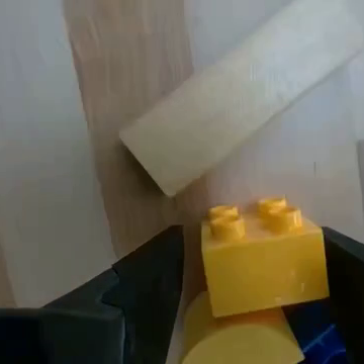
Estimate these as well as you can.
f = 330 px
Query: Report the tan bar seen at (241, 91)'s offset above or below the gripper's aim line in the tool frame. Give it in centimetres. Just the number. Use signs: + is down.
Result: -4.7
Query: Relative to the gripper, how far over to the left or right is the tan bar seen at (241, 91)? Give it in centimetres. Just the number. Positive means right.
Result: -0.5
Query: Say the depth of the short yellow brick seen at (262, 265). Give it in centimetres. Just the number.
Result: 7.9
